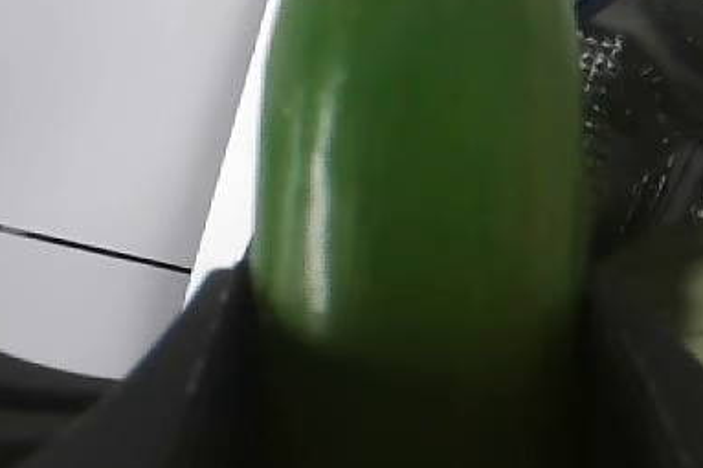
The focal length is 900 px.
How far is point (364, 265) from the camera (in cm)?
9.4
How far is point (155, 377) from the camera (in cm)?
8.9
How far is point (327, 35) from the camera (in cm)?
9.7
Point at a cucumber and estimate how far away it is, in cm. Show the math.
Location: (423, 235)
Edge pixels: (257, 221), (584, 221)
Span in pixels = 584 − 257 = 327 px
Real span ≈ 3.7 cm
Depth = focal length × real span ÷ span in pixels = 900 × 3.7 ÷ 327 = 10.2 cm
